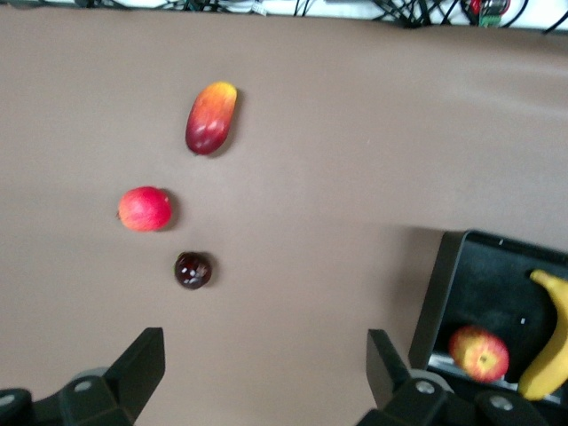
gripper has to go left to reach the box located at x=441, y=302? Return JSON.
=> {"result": false}
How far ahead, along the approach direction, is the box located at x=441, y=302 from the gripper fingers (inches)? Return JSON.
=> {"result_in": 11.6}
